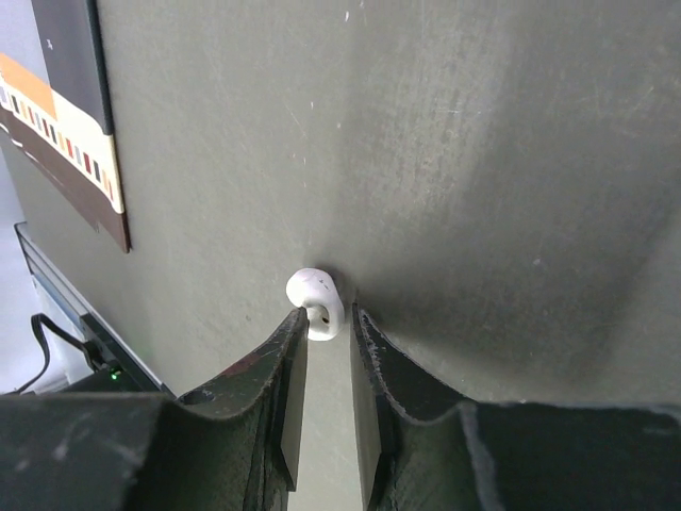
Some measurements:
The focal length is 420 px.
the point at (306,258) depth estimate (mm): 160
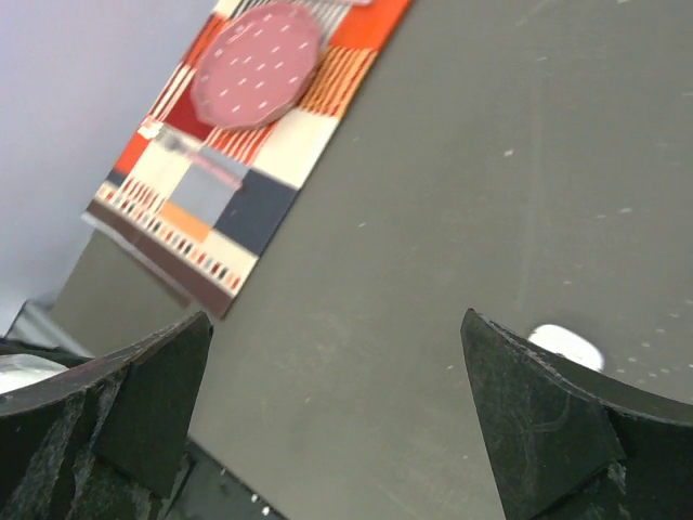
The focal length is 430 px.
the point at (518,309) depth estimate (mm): 364
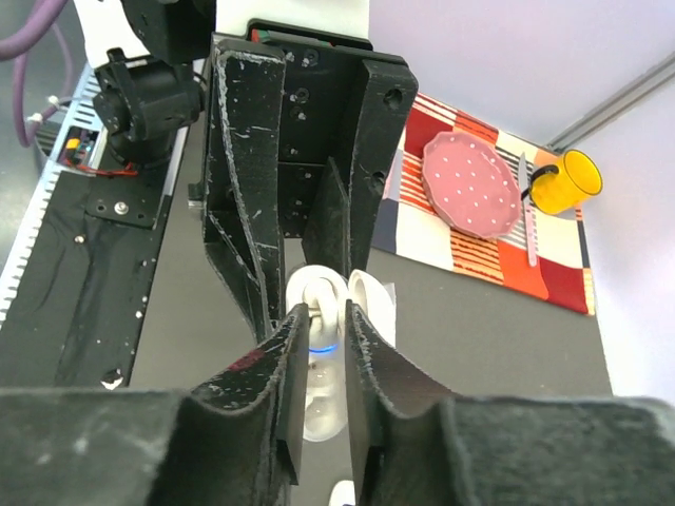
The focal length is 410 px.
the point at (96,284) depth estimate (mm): 416
